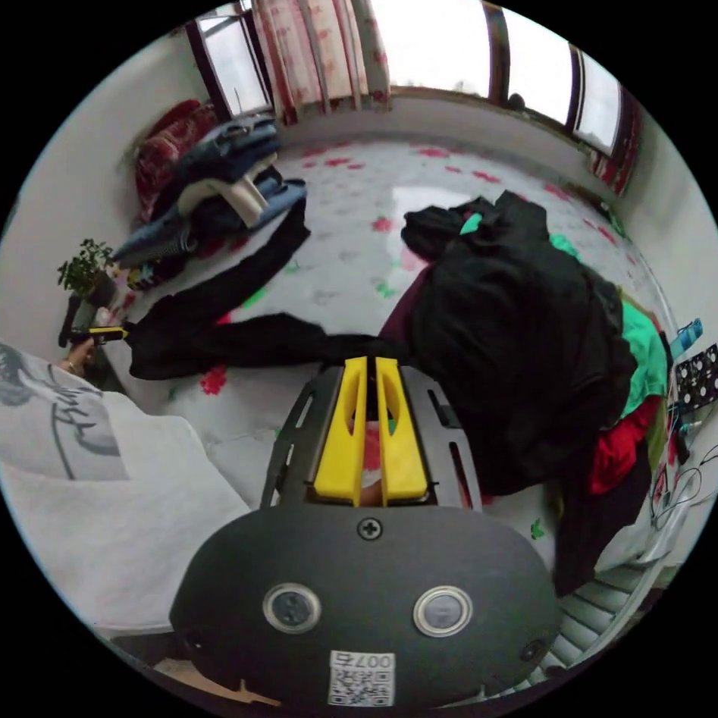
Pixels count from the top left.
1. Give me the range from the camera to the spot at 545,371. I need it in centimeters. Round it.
24 centimeters
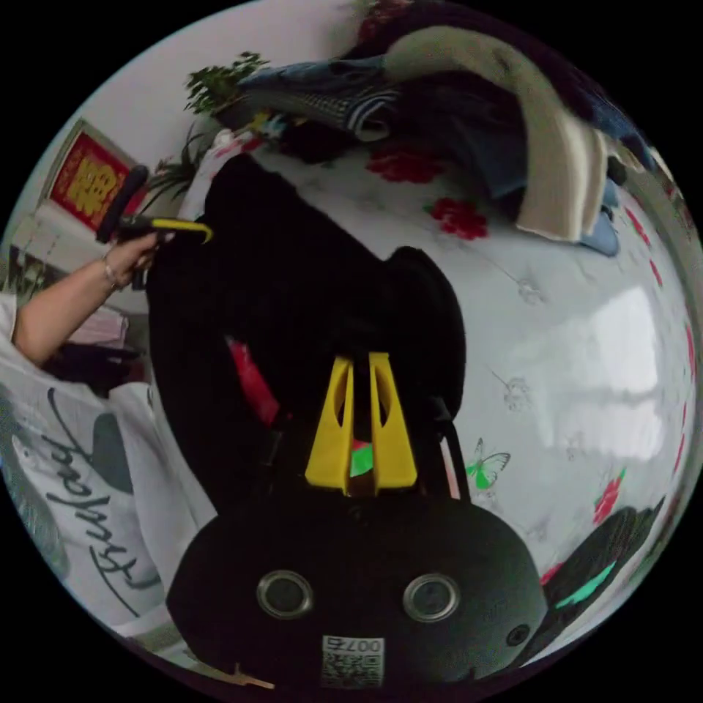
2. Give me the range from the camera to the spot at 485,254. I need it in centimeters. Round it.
22 centimeters
